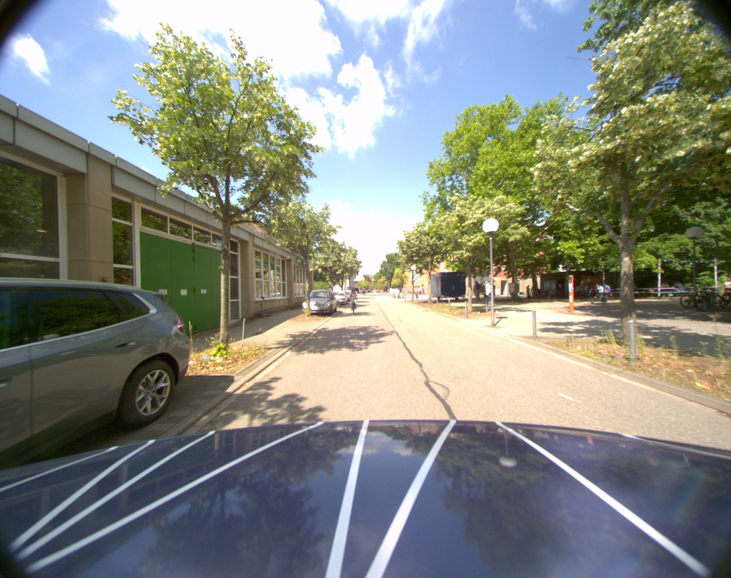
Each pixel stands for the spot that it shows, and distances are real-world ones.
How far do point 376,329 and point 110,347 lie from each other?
27.9 ft

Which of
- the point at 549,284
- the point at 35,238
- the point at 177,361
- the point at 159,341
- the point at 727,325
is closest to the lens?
the point at 159,341

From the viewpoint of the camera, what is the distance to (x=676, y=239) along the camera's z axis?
20.2m

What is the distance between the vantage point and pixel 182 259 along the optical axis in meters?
9.26

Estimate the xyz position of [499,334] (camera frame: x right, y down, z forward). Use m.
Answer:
(4.54, 1.45, 8.80)

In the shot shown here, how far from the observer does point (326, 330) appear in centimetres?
1087

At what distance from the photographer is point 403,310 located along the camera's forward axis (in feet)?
64.1

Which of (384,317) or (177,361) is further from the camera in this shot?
(384,317)

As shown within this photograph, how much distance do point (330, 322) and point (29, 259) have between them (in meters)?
9.82

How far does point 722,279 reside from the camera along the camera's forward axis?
1969 cm

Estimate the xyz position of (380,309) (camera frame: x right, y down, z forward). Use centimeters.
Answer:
(114, 144, 2115)

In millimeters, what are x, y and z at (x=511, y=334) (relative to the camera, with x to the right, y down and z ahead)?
(4924, 1463, 8734)

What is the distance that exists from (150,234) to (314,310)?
8.47 meters

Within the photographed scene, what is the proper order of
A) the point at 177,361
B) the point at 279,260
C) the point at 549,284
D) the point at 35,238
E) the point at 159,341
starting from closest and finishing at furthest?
the point at 159,341
the point at 177,361
the point at 35,238
the point at 279,260
the point at 549,284

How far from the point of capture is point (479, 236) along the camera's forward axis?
476 inches

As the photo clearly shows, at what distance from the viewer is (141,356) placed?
9.55 feet

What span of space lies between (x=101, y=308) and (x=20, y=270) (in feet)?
16.1

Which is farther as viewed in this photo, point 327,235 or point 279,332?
point 327,235

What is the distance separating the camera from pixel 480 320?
481 inches

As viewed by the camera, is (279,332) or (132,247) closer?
(132,247)

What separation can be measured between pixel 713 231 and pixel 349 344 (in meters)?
30.3

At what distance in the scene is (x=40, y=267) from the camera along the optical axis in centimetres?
525

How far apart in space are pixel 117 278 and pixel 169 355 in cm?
562
